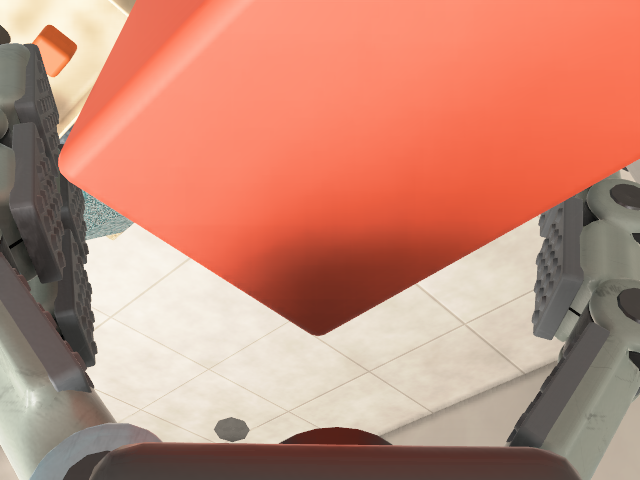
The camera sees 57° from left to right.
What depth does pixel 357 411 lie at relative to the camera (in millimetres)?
2552

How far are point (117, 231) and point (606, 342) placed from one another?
2.261ft

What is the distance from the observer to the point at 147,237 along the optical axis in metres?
1.805

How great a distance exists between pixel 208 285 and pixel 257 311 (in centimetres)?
20.9

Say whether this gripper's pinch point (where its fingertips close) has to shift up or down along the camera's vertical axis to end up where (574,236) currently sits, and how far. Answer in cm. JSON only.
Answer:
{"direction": "down", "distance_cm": 2.4}

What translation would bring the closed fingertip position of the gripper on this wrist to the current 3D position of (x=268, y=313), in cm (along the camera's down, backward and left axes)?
(28.6, -192.8, 18.1)

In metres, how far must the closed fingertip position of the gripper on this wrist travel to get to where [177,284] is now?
1.884

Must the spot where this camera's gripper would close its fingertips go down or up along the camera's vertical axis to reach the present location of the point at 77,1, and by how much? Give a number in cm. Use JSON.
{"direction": "up", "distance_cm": 16.7}

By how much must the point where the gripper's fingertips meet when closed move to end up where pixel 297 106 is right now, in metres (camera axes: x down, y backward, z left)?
(0.015, 0.099, 0.000)

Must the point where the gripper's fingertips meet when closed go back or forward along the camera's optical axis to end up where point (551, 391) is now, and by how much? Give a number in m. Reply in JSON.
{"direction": "back", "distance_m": 0.059}

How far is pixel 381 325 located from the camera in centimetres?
212.9

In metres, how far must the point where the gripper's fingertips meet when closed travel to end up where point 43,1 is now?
0.428

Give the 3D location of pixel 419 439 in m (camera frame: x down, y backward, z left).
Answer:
(0.870, -2.546, -0.434)

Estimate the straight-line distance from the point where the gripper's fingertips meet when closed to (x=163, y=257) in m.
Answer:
1.797

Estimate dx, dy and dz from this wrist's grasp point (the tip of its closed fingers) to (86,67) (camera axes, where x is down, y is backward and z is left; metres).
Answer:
(-0.126, -0.367, 0.202)

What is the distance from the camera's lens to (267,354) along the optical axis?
2.246 m

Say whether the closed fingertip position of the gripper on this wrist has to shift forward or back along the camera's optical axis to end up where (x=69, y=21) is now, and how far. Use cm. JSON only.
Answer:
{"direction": "forward", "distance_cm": 33.8}

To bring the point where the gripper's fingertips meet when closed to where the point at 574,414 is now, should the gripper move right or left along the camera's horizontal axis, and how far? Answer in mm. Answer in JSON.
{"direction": "right", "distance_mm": 38}

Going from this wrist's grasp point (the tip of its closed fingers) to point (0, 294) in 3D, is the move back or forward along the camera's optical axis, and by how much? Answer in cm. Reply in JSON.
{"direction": "back", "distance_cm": 6.8}

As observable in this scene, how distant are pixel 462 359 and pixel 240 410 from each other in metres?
0.975
